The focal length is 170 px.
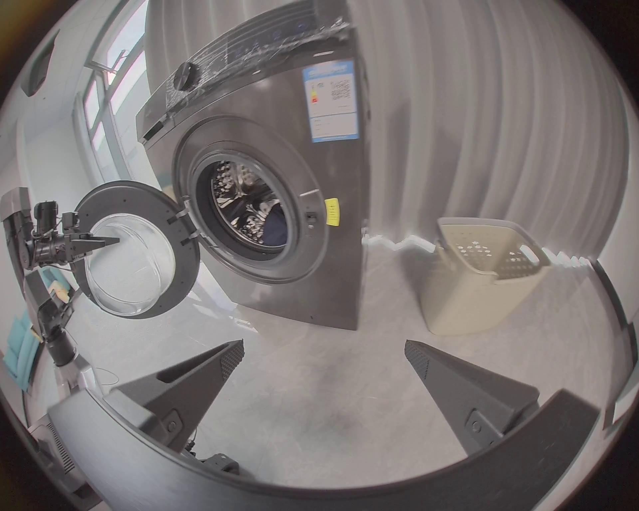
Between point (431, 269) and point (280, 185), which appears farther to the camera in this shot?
point (431, 269)

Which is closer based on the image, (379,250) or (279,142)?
(279,142)

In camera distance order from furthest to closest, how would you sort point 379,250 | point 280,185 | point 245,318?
point 379,250
point 245,318
point 280,185

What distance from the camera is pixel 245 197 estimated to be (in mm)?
690

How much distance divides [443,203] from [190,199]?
101.0 cm

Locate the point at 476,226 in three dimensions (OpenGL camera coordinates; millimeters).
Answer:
(542, 101, -470)

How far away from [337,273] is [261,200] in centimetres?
49.2

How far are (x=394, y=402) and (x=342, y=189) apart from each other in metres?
0.59

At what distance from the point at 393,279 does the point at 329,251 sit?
0.52m

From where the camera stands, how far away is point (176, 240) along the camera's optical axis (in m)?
0.41

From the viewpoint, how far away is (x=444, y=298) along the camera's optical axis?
1.418ft

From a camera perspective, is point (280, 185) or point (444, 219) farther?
point (444, 219)

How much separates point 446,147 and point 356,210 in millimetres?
675

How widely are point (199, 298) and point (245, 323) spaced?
1.227 ft

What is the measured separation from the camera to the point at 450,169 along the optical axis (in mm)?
608

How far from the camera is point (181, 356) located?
0.56 m

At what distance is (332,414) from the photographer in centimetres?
39.6

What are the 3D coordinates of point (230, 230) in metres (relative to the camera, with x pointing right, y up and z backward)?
(-0.291, 0.082, -0.523)

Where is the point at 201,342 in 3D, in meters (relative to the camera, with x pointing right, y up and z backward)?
(-0.515, -0.381, -0.612)

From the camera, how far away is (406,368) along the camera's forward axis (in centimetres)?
46.8

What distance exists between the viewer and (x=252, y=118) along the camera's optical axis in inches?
8.88

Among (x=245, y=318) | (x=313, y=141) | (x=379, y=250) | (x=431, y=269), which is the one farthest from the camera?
(x=379, y=250)

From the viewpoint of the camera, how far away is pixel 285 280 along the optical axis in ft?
1.64
